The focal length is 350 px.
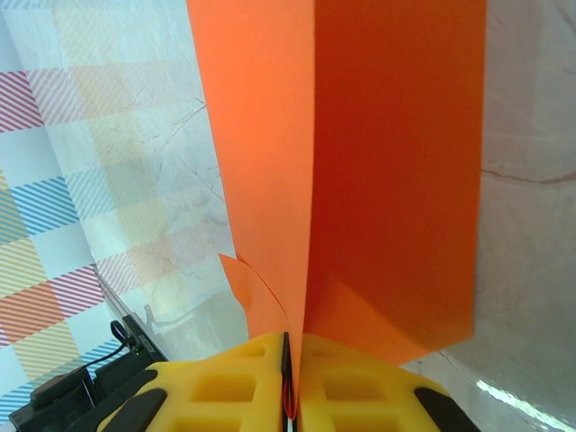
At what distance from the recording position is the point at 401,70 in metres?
0.070

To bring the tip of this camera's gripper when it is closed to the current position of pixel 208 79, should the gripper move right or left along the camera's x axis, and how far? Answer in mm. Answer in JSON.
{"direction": "left", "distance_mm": 30}

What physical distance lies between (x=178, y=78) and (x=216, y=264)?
0.095 meters

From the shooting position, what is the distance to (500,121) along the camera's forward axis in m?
0.065

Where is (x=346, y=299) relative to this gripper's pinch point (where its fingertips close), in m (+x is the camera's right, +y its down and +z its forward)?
(0.016, -0.012, 0.005)

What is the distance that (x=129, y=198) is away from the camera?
292mm

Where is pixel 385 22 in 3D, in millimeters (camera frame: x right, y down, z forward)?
(20, -38, 68)

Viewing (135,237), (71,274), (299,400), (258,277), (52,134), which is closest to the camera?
(299,400)

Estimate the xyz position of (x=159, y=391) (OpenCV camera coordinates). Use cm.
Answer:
(-2.2, 3.1, 6.2)

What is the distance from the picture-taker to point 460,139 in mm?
70

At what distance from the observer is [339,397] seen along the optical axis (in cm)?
7.0

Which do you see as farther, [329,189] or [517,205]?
[329,189]

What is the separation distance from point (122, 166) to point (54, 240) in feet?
1.530

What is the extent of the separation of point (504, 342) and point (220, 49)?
11.8 centimetres

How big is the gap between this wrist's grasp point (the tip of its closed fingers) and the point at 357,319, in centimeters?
2.1

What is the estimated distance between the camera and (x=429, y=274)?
0.084m

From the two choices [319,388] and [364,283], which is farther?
[364,283]

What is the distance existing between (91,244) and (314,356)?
1.955ft

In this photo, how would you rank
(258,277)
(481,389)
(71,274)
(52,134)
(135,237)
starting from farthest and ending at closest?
(71,274), (52,134), (135,237), (258,277), (481,389)

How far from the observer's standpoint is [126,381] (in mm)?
412

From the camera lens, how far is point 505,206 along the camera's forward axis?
6.9 cm

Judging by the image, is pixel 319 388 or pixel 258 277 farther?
pixel 258 277

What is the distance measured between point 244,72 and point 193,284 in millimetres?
164

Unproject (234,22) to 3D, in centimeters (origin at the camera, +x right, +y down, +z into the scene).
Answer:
(-1.5, -6.0, 10.7)

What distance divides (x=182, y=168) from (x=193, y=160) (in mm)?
17

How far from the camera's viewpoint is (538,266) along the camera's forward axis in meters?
0.068

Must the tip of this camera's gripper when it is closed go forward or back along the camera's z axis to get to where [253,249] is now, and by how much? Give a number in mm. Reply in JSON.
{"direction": "forward", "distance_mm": 53}
